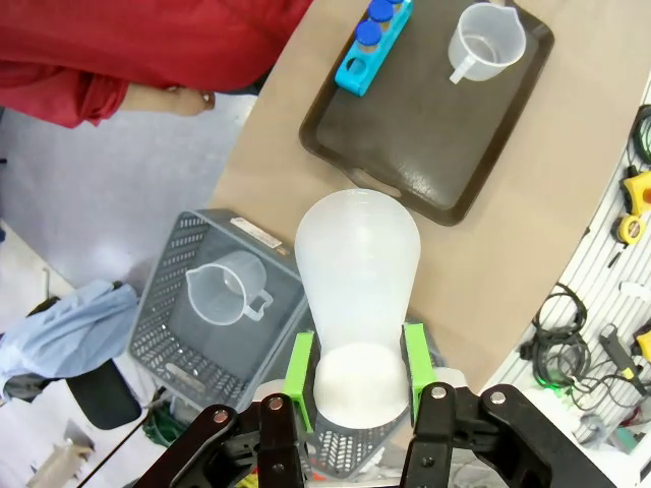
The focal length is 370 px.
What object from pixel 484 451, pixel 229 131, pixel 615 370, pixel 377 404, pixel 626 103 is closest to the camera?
pixel 484 451

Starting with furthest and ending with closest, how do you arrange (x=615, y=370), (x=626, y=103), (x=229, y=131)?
(x=229, y=131) → (x=615, y=370) → (x=626, y=103)

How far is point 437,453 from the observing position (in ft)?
0.25

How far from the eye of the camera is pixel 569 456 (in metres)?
0.06

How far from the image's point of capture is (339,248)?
0.18m

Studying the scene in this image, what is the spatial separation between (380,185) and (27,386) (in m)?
1.72

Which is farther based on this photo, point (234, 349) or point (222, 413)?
point (234, 349)

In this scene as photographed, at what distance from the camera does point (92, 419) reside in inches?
57.93

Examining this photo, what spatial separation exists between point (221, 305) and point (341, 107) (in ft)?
1.22

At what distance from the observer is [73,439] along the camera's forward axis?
2.19 metres

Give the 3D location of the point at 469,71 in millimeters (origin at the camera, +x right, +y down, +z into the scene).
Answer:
(203, -255, 461)

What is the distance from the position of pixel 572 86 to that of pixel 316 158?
461 millimetres

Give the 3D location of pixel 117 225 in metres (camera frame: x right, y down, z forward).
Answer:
(-1.083, -0.128, 1.694)

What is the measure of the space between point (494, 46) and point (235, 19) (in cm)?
42.0

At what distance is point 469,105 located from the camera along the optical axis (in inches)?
20.51

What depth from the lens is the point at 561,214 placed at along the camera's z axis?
1.762ft

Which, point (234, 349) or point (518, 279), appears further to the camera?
point (234, 349)

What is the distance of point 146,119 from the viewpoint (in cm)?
155.0

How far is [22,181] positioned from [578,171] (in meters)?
2.70

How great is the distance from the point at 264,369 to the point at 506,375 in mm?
556

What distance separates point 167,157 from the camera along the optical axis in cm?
157.3

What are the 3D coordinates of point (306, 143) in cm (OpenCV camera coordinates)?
(-3.2, -16.2, 54.9)

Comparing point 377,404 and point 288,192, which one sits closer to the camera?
point 377,404
